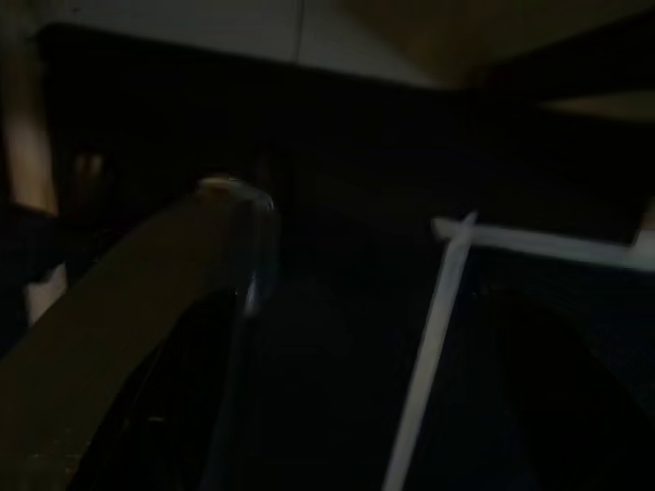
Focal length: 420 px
Identify whichever of the spot at (x=224, y=295) and the spot at (x=387, y=247) lies farther from the camera.
Options: the spot at (x=224, y=295) | the spot at (x=387, y=247)
the spot at (x=387, y=247)
How far back from the lens is the spot at (x=435, y=345)?
Options: 0.291 meters | 0.435 meters | 0.971 meters | 0.650 meters
0.650 meters
Let me know the depth of the spot at (x=535, y=262).
Options: 0.610 meters | 0.357 meters
0.610 meters
What's the camera depth reading for the spot at (x=573, y=280)?
Options: 0.616 meters | 0.283 meters
0.616 meters
Camera-to-spot at (x=597, y=239) range?
Options: 1.454 meters | 0.387 meters | 0.601 meters | 0.935 meters
0.601 meters
Could you estimate how far the spot at (x=452, y=370) is from the camera?
Options: 0.663 meters | 0.174 meters | 0.340 meters | 1.292 meters
0.663 meters
